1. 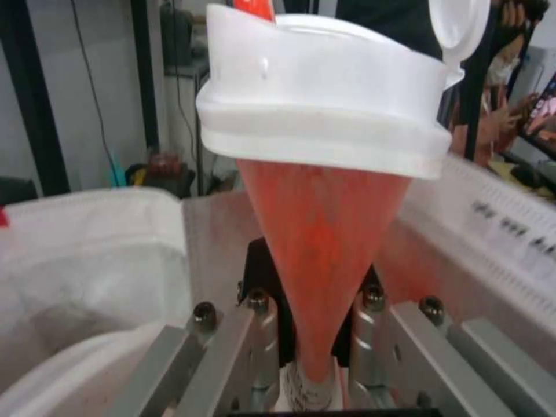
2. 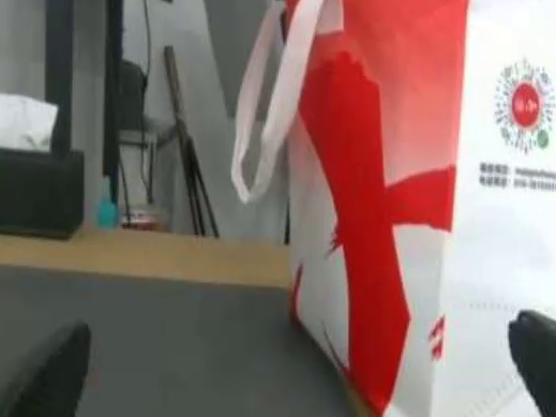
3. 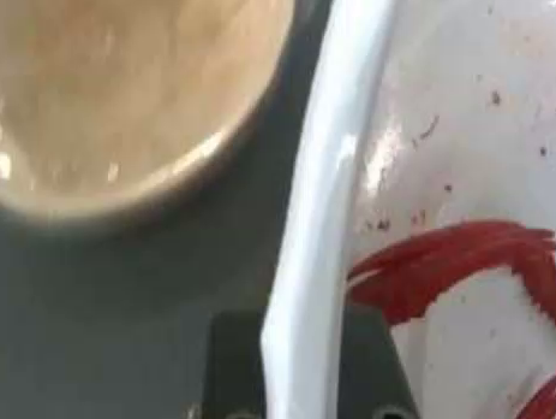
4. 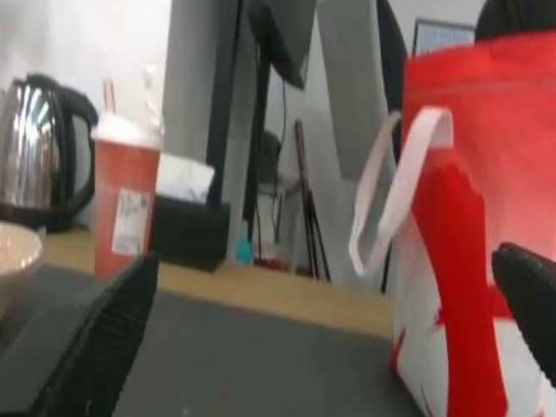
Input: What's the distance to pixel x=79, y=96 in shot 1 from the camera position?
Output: ~30.8 inches
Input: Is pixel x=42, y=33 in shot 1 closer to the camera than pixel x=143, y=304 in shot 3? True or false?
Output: False
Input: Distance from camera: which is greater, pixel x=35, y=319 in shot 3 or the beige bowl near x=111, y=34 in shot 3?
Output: The beige bowl near x=111, y=34 in shot 3
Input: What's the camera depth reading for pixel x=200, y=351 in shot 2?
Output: ~19.0 inches
